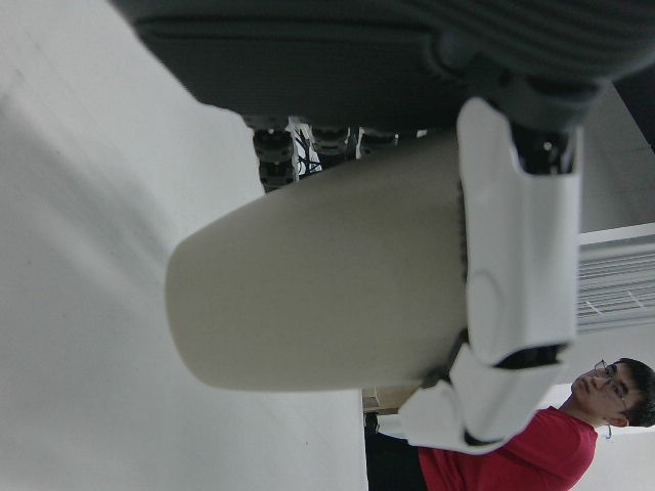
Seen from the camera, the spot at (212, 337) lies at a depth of 121 millimetres.
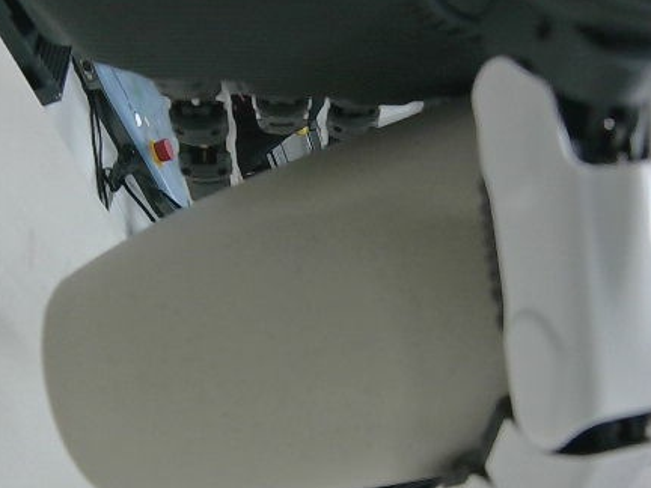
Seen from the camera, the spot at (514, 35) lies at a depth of 73 millimetres.
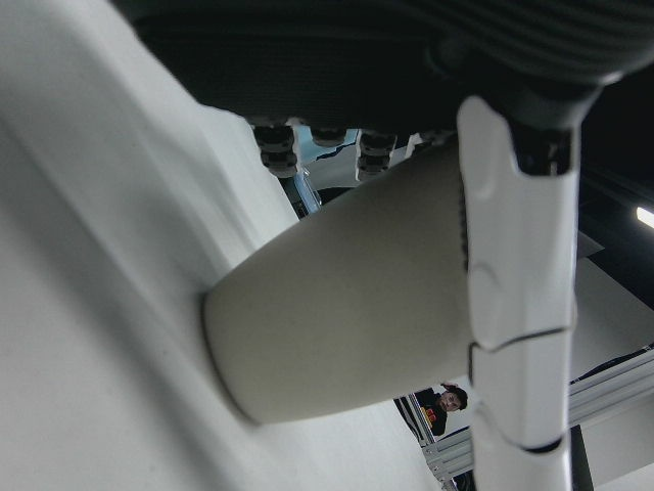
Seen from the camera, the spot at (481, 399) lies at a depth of 90 millimetres.
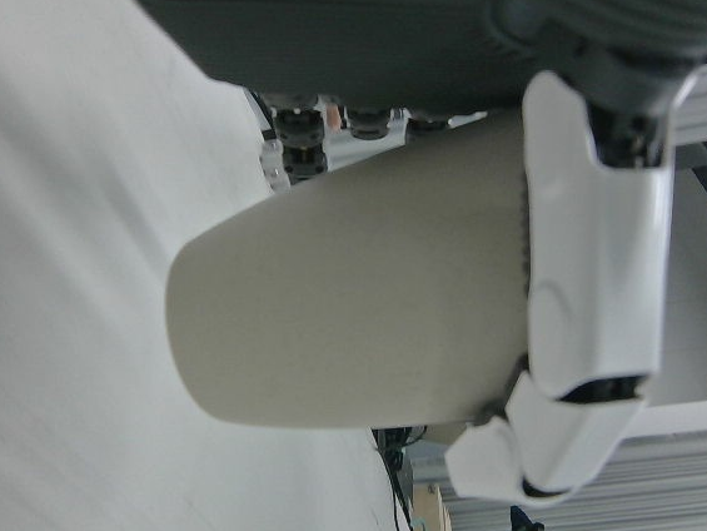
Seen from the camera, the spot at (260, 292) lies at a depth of 119 millimetres.
